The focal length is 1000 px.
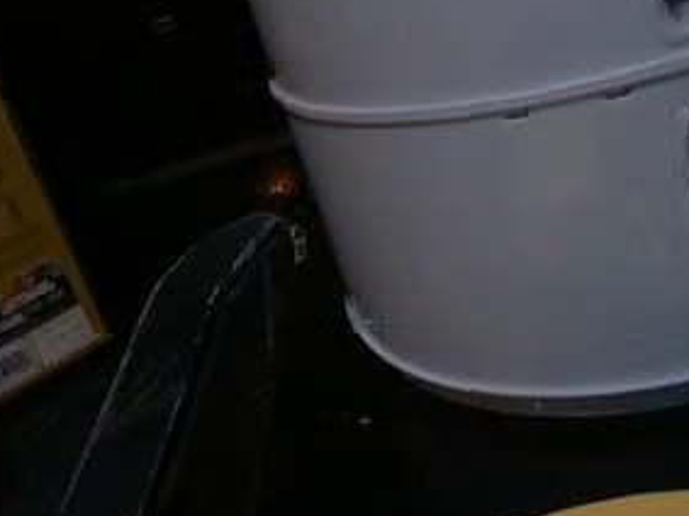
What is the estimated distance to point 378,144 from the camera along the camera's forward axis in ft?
0.99

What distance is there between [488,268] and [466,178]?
31mm

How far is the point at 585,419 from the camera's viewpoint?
0.32 metres

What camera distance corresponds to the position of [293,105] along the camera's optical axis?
32.8cm

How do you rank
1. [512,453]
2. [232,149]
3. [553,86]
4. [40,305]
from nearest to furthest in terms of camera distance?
[553,86]
[512,453]
[40,305]
[232,149]

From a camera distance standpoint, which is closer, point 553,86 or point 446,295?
point 553,86

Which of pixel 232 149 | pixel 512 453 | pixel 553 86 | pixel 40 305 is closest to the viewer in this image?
pixel 553 86

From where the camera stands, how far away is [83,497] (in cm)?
7.0

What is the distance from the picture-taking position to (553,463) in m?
0.30

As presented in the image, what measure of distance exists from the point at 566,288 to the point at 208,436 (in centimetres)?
22.4

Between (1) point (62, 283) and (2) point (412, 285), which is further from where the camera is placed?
(1) point (62, 283)

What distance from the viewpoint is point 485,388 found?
0.32m

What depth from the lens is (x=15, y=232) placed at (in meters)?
0.44

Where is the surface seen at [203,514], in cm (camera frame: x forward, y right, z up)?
(8.0, -1.0, -1.9)

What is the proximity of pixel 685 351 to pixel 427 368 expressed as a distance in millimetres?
89

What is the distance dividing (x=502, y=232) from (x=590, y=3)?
0.07 meters

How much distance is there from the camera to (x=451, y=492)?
30.9cm

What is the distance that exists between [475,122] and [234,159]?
0.27m

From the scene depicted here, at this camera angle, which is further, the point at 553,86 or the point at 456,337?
the point at 456,337

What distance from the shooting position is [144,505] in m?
0.07

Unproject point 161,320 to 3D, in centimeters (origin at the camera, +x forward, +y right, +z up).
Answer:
(8.5, -1.5, -0.5)

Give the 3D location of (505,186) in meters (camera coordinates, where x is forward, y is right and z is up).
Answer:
(0.283, 0.046, 0.021)

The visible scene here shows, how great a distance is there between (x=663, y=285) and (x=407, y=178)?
0.08 metres
